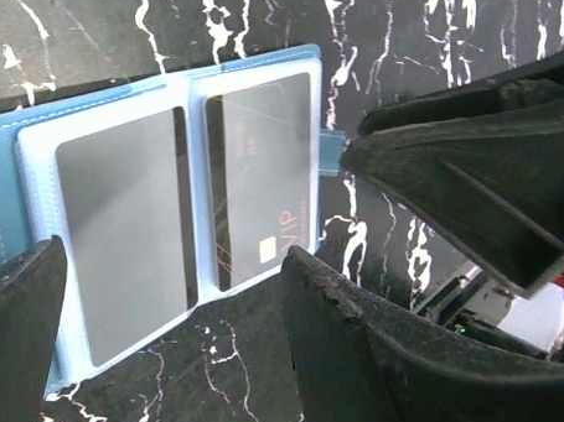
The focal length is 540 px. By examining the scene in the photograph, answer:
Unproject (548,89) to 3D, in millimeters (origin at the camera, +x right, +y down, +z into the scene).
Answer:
(91, -43, 205)

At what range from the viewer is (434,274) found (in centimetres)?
41.3

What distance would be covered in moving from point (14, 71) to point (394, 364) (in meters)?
0.135

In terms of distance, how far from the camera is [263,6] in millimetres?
216

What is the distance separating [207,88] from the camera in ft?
0.633

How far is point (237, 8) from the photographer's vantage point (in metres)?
0.206

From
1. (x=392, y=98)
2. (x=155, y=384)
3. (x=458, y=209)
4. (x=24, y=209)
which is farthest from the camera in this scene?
(x=392, y=98)

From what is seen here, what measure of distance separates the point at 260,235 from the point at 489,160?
9.2cm

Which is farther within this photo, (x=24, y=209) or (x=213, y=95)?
(x=213, y=95)

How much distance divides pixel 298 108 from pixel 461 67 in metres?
0.164

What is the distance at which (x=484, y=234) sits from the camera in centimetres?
21.0

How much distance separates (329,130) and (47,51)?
0.445 feet

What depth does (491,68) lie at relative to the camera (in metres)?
0.377

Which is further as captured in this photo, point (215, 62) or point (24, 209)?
point (215, 62)

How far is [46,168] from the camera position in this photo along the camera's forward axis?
0.148m

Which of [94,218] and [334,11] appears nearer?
[94,218]

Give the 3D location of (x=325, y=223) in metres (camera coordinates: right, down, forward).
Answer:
(0.021, 0.006, 0.295)

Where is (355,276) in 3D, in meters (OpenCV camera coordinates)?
(0.041, 0.039, 0.334)

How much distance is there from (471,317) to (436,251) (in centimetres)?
7.7

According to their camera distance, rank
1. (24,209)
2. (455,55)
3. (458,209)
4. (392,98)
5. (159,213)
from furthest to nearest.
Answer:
(455,55) > (392,98) > (458,209) > (159,213) > (24,209)

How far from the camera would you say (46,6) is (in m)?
0.151

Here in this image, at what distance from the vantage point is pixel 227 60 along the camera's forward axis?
21.0 cm

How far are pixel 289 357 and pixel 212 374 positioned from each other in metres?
0.058
